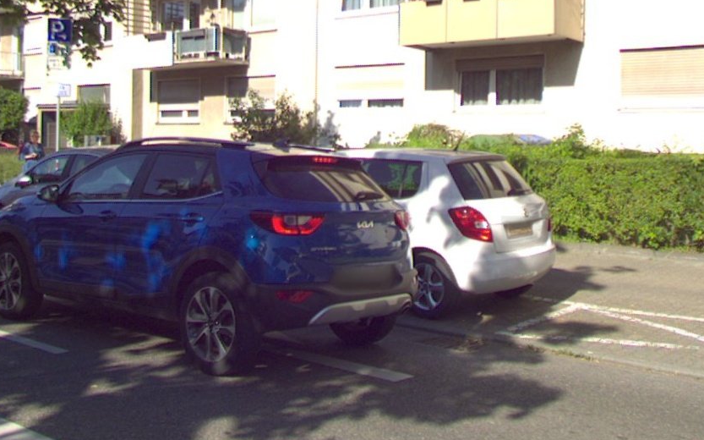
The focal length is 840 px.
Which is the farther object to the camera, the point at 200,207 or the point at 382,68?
the point at 382,68

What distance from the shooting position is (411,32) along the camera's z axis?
66.7 ft

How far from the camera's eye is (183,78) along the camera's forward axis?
91.5ft

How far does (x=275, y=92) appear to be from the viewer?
25308mm

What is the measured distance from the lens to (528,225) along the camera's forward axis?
7.91 meters

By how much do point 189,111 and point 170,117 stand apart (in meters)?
1.16

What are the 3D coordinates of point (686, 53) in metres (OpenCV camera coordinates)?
(7.11, -3.45, 18.11)

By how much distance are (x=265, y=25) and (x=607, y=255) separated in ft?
54.0

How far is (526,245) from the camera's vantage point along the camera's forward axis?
787 cm

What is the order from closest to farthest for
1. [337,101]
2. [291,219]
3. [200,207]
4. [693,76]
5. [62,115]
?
[291,219] → [200,207] → [693,76] → [337,101] → [62,115]

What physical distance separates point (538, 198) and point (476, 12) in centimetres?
1198

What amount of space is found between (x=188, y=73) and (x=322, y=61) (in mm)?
5912

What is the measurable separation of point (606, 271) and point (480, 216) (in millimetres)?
3474

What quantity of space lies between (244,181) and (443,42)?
15903 millimetres

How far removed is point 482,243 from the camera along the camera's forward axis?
7.46 metres

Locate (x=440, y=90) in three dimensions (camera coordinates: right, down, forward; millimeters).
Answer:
(2275, -3267, 21755)

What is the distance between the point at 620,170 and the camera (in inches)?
452

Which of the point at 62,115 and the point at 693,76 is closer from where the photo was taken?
the point at 693,76

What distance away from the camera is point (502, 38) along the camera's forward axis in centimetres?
1917

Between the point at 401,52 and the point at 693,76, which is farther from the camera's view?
the point at 401,52

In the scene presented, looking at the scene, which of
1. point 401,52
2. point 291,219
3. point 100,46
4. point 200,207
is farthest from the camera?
point 401,52

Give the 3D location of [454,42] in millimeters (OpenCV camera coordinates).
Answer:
(2502, -4248, 20616)

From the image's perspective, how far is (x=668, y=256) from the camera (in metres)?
11.2
